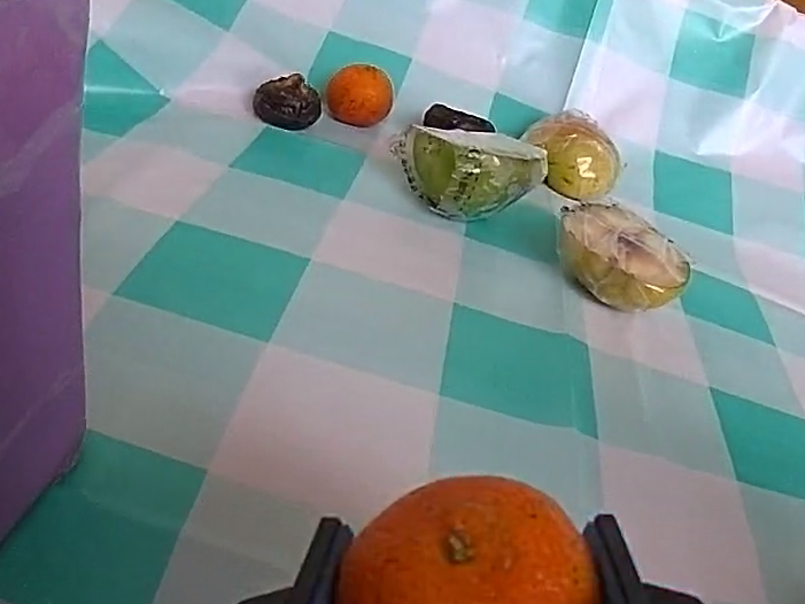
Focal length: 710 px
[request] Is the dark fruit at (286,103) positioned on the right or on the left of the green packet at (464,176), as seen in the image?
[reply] Left.
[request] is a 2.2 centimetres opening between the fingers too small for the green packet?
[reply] Yes.
